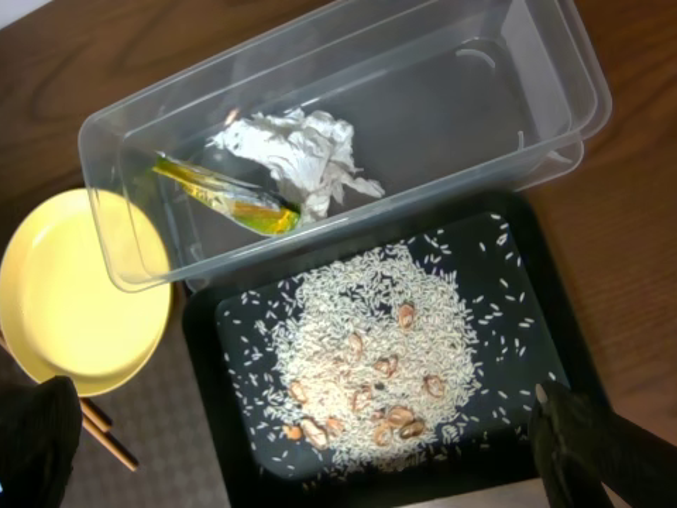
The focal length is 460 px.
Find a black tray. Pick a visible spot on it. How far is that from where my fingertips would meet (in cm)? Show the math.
Where the fingertips would meet: at (298, 420), depth ≈ 9.5 cm
Black tray: at (464, 223), depth ≈ 34.8 cm
Forward = object depth - fingertip depth = 34.8 - 9.5 = 25.3 cm
Right of the fingertips ≈ 12.6 cm
Down from the fingertips ≈ -5.6 cm
Total distance = √(forward² + right² + down²) = √(25.3² + 12.6² + (-5.6)²) = 28.8 cm
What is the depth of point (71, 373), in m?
0.426
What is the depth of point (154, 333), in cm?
40.6
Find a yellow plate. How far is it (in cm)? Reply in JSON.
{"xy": [82, 326], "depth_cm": 42.7}
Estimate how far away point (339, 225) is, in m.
0.334
